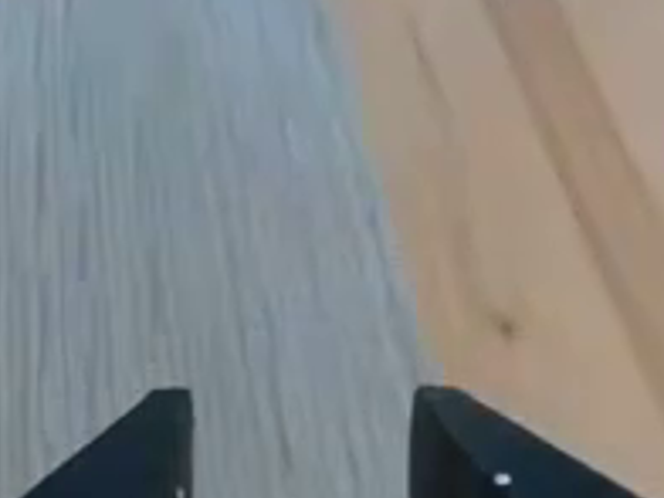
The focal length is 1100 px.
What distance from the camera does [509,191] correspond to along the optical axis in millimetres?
329

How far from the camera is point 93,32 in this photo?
1.223ft

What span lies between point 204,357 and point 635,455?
4.39 inches

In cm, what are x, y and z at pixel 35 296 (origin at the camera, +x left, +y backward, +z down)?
(8.5, -30.7, 1.4)

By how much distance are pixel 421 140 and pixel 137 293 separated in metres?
0.10

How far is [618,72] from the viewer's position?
0.36 metres

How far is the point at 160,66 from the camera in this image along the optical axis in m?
0.36

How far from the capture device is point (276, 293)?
0.31 metres

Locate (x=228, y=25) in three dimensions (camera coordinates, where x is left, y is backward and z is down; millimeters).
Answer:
(36, -374, -76)

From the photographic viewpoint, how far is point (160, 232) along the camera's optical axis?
12.61 inches

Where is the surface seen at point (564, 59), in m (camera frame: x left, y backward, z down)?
(-0.073, -0.361, -0.061)

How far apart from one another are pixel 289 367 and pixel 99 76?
0.13 m

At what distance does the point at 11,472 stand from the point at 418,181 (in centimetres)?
14.4

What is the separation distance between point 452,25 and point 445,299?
0.11 m

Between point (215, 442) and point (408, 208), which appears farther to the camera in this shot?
point (408, 208)

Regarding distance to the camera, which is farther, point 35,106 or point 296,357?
point 35,106

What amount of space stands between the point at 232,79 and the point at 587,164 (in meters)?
0.11

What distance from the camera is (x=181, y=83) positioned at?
35.7 centimetres

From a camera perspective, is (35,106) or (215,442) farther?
(35,106)

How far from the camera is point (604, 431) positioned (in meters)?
0.28

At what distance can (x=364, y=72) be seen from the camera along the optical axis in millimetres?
359
